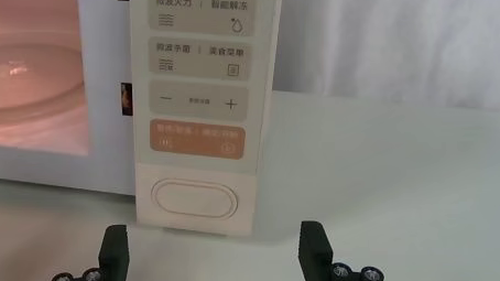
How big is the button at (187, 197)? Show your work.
True size ≈ 5.7 cm
Opposite edges: (152, 193), (237, 203)
Size in pixels = sqrt((237 - 152)^2 + (203 - 193)^2) = 86 px
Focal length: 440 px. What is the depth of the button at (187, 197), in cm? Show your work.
Depth = focal length * true size / size in pixels = 440 * 5.7 / 86 = 29.2 cm
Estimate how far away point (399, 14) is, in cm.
56.7
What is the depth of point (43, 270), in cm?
28.2
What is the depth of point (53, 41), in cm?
52.1
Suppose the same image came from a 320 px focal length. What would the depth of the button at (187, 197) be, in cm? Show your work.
Depth = focal length * true size / size in pixels = 320 * 5.7 / 86 = 21.2 cm
